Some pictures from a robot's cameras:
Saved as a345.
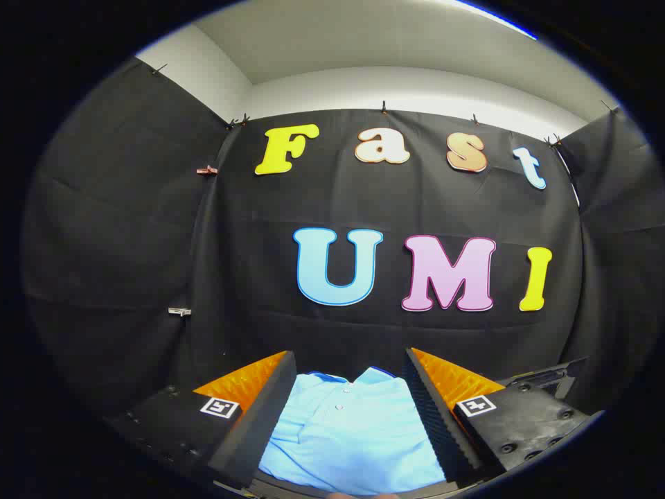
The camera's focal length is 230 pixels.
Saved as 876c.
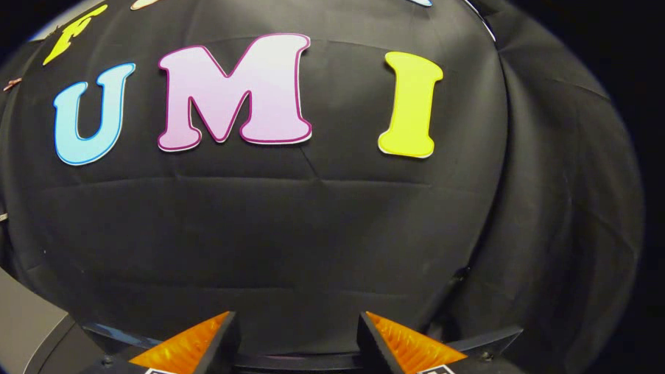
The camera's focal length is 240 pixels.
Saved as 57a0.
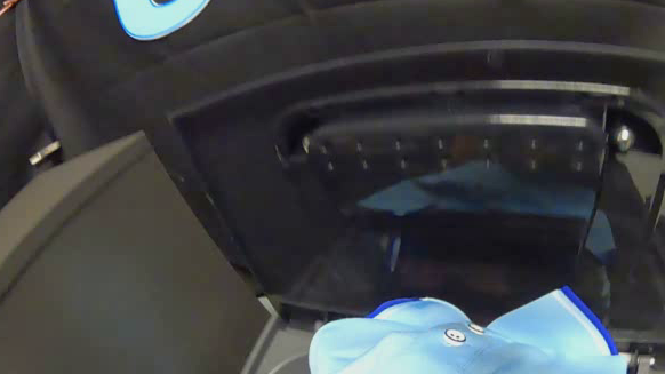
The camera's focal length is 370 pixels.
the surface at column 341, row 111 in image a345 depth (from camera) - 0.947m
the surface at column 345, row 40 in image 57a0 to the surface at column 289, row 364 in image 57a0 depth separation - 0.339m
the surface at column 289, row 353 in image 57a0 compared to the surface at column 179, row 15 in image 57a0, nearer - the surface at column 289, row 353 in image 57a0
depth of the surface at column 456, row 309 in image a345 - 0.702m
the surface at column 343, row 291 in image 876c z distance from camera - 0.633m
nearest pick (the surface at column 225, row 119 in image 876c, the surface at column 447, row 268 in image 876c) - the surface at column 225, row 119 in image 876c
